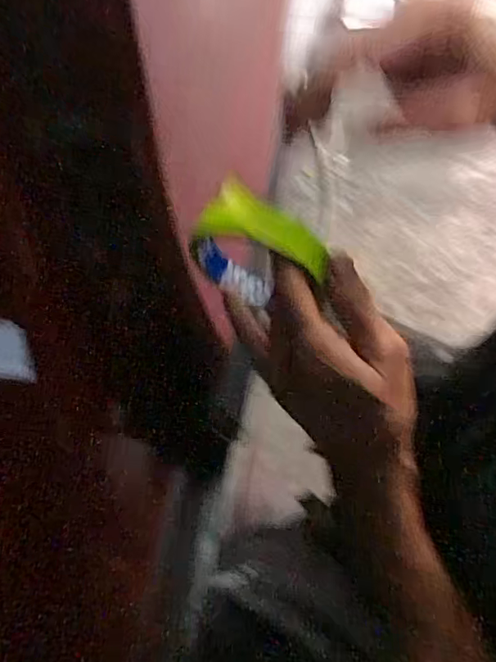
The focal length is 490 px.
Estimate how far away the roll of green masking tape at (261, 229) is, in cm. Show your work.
Opposite edges: (204, 208), (321, 285)
True size ~ 8.3 cm
Size in the image = sqrt((321 - 204)**2 + (285 - 208)**2) = 140 px
Distance from the camera = focal length * true size / size in the image = 490 * 8.3 / 140 = 29.1 cm
